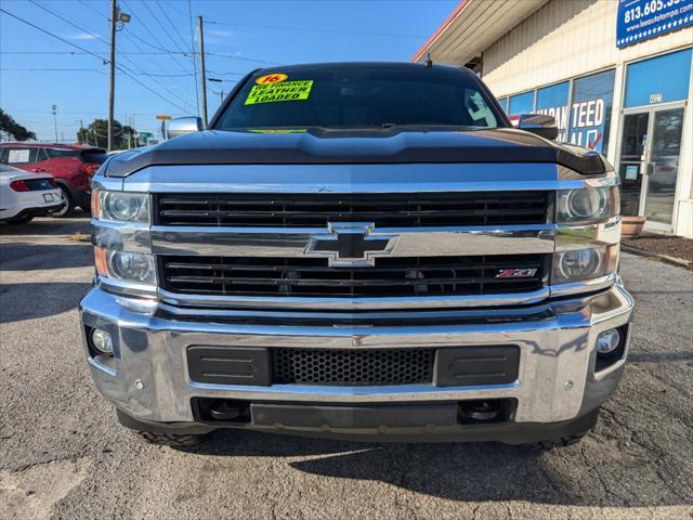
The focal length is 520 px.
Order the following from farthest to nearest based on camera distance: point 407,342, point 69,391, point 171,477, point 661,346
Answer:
point 661,346 → point 69,391 → point 171,477 → point 407,342

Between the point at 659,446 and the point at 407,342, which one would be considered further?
the point at 659,446

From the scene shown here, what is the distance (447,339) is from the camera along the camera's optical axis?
1786 millimetres

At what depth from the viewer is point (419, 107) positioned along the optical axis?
124 inches

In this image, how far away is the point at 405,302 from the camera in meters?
1.86

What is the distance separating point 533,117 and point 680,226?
24.9 feet

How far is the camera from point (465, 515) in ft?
6.79

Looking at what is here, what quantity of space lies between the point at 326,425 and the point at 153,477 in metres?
0.99

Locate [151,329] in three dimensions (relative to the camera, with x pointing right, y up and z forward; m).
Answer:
(-0.70, -0.25, 1.85)

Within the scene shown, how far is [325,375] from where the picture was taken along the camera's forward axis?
188 centimetres

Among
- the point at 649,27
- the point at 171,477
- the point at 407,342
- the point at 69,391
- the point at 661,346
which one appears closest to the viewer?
the point at 407,342

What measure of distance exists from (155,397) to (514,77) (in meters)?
16.9

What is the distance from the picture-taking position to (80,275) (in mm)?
6406

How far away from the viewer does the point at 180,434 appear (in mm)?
2211

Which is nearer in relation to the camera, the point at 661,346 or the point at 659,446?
the point at 659,446

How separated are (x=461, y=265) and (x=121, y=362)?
1.30 m

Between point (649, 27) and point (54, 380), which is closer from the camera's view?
point (54, 380)

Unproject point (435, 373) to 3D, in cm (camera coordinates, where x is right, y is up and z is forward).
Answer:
(31, -40, 182)

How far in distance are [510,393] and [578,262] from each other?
55 cm

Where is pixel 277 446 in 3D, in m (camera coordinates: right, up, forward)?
(-0.34, -0.92, 2.57)

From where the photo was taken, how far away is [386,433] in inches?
74.0

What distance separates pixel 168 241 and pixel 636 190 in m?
10.6

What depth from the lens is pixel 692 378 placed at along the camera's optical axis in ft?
10.8
